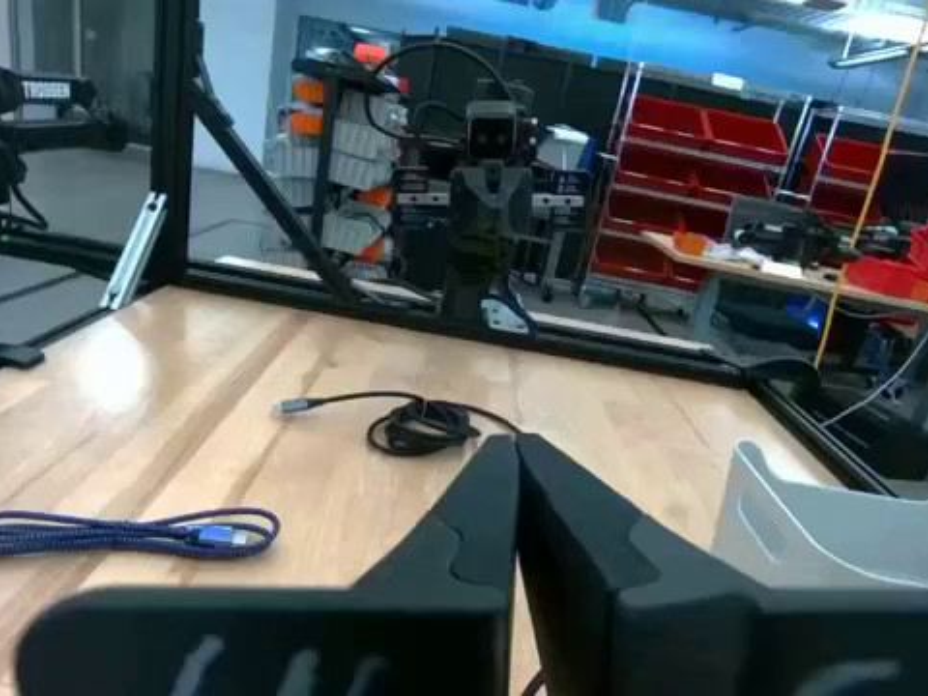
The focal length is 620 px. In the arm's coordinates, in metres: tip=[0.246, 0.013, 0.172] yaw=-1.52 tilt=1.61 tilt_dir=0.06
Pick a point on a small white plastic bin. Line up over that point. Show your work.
Small white plastic bin: at (830, 519)
Where the gripper would land: below the picture
Gap right in the picture ≈ 0.267 m
Gap up in the picture ≈ 0.259 m
Picture right, in the arm's axes = (cos(yaw), sin(yaw)) = (cos(-1.52), sin(-1.52)) = (0.051, -0.999)
Picture up, in the arm's axes = (-sin(yaw), cos(yaw)) = (0.999, 0.051)
Move = gap right · picture right + gap up · picture up = 0.267 · (0.051, -0.999) + 0.259 · (0.999, 0.051) = (0.272, -0.254) m
Target = tip + move = (0.246, 0.013) + (0.272, -0.254) = (0.518, -0.241) m
Distance to move = √(0.272² + (-0.254)²) = 0.372 m
Lined up to begin with (within 0.02 m)? 0.372 ≥ 0.02, so no
